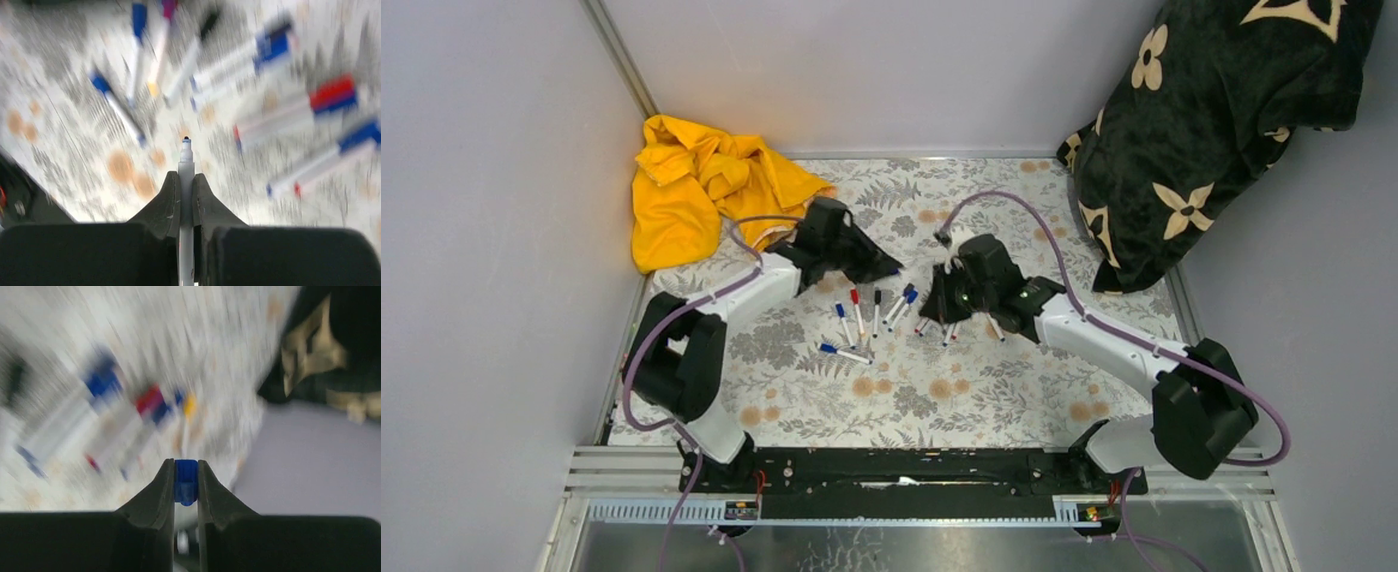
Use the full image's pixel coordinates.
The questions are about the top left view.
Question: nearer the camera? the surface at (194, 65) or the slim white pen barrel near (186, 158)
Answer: The slim white pen barrel near (186, 158)

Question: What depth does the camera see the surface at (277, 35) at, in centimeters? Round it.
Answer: ~22 cm

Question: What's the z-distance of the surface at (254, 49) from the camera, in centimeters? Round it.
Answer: ~23 cm

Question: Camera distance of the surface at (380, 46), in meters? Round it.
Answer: ~0.20 m

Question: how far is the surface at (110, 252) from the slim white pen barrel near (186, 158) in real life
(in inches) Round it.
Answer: ~4 in

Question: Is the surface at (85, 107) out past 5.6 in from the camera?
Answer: Yes

